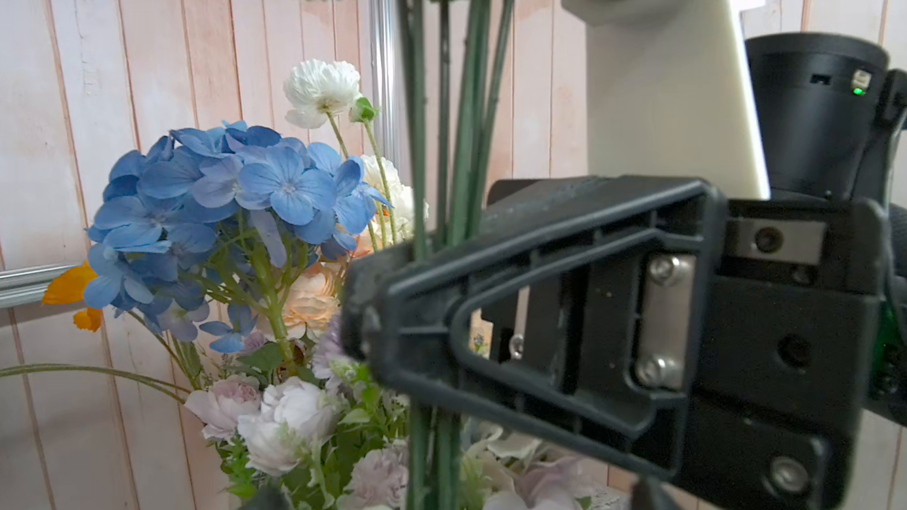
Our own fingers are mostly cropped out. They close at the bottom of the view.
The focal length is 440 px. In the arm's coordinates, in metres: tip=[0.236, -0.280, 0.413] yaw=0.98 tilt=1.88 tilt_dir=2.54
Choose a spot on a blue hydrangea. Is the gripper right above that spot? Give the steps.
Blue hydrangea: pixel (233, 214)
Going straight down, the gripper lands at: (451, 506)
Gap right in the image ≈ -0.105 m
Gap up in the image ≈ 0.135 m
Image right, in the arm's axes = (cos(yaw), sin(yaw)) = (cos(0.98), sin(0.98)) = (0.557, 0.830)
Image up, in the arm's axes = (-sin(yaw), cos(yaw)) = (-0.830, 0.557)
Move = gap right × image right + gap up × image up = -0.105 × (0.557, 0.830) + 0.135 × (-0.830, 0.557) = (-0.171, -0.012) m
Goal = tip + move = (0.236, -0.280) + (-0.171, -0.012) = (0.065, -0.292) m
Length of the move = √((-0.171)² + (-0.012)²) = 0.171 m
Lined up (within 0.02 m)? 0.171 ≥ 0.02, so no
